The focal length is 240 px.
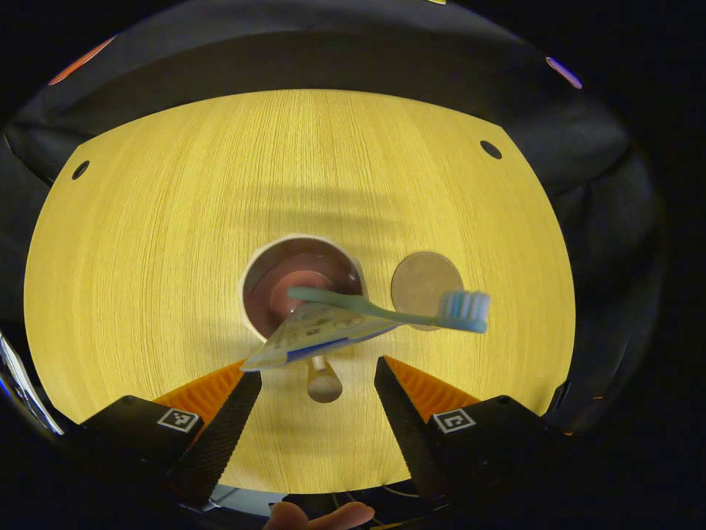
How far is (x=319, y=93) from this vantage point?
1.130 ft

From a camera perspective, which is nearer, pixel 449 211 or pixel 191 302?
pixel 191 302

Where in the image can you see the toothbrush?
(465, 311)

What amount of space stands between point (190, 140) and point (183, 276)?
273mm

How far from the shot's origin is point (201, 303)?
23.0cm

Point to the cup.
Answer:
[301, 278]

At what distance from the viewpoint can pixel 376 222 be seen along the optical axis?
0.292 metres

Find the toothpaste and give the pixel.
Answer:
(314, 335)

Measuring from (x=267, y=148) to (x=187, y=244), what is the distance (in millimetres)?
196

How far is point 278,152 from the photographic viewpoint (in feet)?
0.972

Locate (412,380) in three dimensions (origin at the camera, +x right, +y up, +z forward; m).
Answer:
(0.035, -0.072, 0.113)

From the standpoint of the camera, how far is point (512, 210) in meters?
0.355

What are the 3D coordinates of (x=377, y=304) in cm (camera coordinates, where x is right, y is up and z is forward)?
(2.9, -5.2, 27.0)

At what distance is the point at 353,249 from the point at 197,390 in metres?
0.230

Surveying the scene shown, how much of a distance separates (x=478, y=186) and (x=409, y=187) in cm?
14.5

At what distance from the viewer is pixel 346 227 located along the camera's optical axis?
284 millimetres

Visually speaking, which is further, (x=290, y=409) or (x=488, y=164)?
(x=488, y=164)

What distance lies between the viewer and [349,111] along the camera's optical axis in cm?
34.2

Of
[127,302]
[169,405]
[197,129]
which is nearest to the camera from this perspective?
[169,405]

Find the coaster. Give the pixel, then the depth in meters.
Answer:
(425, 283), 0.287 meters

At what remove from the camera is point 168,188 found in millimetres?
250
